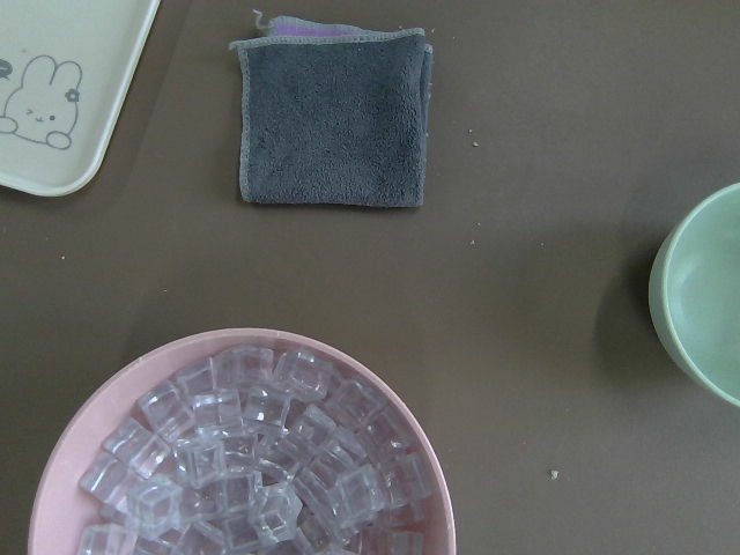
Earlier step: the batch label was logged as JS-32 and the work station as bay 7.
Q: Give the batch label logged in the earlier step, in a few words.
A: JS-32
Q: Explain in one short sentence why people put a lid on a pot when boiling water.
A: A lid traps heat, so the water boils faster.
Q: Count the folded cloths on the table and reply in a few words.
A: One folded cloth
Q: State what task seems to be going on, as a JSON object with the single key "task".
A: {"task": "possibly moving clear cubes between bowls"}
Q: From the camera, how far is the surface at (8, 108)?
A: 38 cm.
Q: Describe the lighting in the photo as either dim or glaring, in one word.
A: Dim
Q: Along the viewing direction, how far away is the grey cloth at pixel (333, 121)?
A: 36 cm.
